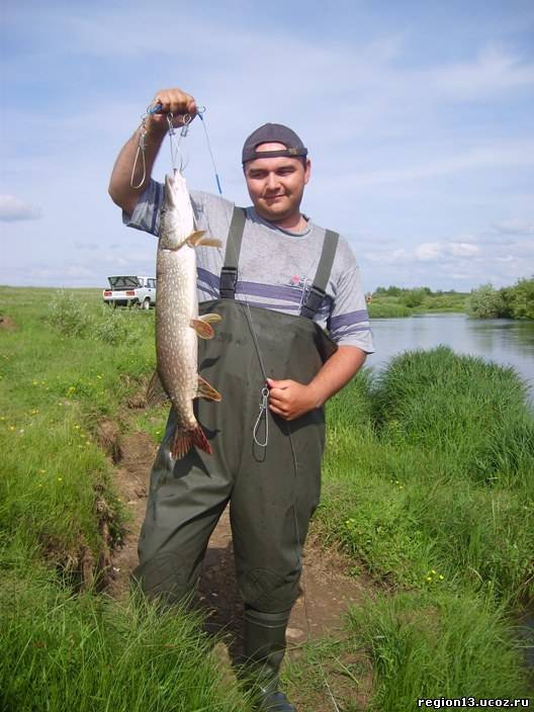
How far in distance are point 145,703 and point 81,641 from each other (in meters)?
0.31

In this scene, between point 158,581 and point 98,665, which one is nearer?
point 98,665

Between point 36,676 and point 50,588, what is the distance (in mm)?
808

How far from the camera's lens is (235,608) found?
14.0ft

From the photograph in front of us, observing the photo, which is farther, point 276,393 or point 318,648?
point 318,648

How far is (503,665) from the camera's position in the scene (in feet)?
11.2

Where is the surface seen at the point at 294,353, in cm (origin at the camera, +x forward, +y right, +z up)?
(300, 13, 1)

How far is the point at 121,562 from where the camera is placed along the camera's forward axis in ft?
14.5

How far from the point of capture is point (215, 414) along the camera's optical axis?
291 centimetres

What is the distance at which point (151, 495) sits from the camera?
2982 mm

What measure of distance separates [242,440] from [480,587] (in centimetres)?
291

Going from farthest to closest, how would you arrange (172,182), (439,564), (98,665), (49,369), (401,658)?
1. (49,369)
2. (439,564)
3. (401,658)
4. (172,182)
5. (98,665)

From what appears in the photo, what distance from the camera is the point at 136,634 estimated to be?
2.54 meters

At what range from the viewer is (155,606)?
2785mm

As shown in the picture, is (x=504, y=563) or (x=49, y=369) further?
(x=49, y=369)

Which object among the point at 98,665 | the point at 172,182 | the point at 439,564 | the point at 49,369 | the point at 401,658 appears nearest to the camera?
the point at 98,665

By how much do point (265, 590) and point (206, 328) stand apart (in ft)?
4.15

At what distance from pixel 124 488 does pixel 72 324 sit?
30.7ft

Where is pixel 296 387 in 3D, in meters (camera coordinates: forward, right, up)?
(2.89, 0.14, -0.15)

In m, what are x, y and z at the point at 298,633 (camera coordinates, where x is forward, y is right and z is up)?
(4.04, 0.20, -1.76)

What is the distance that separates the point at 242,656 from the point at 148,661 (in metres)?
1.12

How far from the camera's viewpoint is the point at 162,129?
9.34ft

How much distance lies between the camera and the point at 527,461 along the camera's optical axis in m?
6.52
